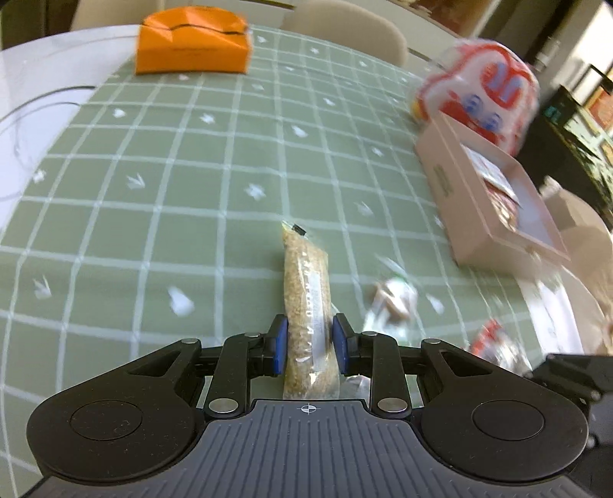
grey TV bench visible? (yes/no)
no

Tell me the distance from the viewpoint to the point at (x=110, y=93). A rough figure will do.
24 cm

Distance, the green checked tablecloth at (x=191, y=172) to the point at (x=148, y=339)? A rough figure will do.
14 cm

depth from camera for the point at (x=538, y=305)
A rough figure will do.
28 cm

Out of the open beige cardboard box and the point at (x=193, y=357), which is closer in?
the point at (x=193, y=357)

